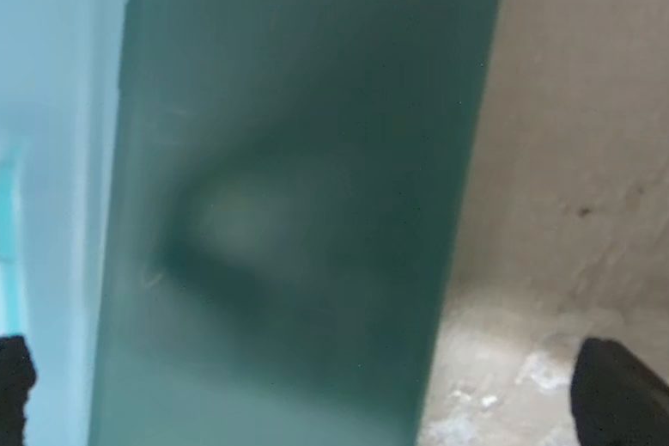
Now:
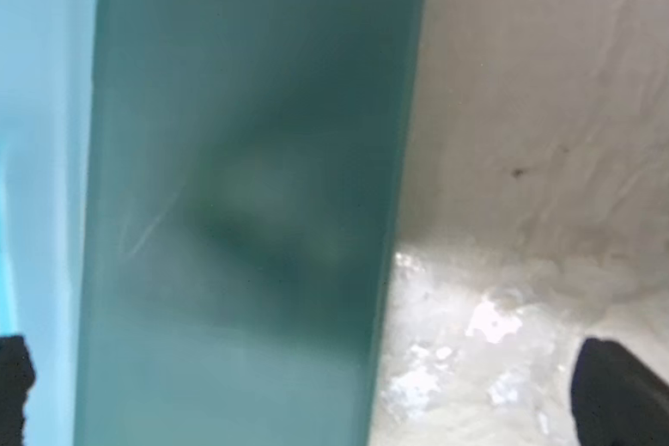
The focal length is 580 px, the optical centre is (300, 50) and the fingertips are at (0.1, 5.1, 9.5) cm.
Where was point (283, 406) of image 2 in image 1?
out of view
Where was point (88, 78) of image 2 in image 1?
[115, 83]
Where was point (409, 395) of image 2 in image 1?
[447, 442]
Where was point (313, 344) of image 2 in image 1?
[351, 383]
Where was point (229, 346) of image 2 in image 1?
[259, 385]
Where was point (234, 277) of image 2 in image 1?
[260, 312]
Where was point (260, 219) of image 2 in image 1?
[291, 245]
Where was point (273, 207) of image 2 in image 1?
[305, 232]
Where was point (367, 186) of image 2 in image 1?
[416, 213]
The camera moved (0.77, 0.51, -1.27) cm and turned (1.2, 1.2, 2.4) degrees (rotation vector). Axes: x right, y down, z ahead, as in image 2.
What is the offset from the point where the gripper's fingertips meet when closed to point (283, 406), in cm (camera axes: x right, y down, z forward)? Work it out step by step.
Match in image 1: out of view, so can't triangulate
Depth by eye: about 13.0 cm
Right of the camera: about -0.4 cm
Down from the camera: about 7.4 cm
From the fingertips = (right, down, depth) - fingertips = (-0.4, 7.4, 13.0) - (0.1, 5.1, 9.5) = (-0.5, 2.3, 3.5) cm
Between the fingers? no
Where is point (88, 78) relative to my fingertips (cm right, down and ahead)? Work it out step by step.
Match in image 1: (115, 83)
Lens distortion: small
Without the rotation = (115, 83) rotated by (-1.2, -1.2, -2.4) degrees = (103, 104)
Parallax in y = 104 - 78 = 26 px
Pixels from centre = 104 - 50 = 54 px
Depth = (focal length * move down - pixels from centre * move ahead) / parallax = (580 * 0.51 - 54 * (-1.27)) / 26 = (295.8 - (-68.58)) / 26 = 364.38 / 26 = 14.0 cm
Right of the camera = (x - centre x) * depth / focal length = (88 - 300) * 14.0 / 580 = -5.1 cm
Down from the camera = (y - centre y) * depth / focal length = (78 - 50) * 14.0 / 580 = 0.7 cm
From the fingertips = (right, down, depth) - fingertips = (-5.1, 0.7, 14.0) - (0.1, 5.1, 9.5) = (-5.2, -4.4, 4.5) cm
Between the fingers? no
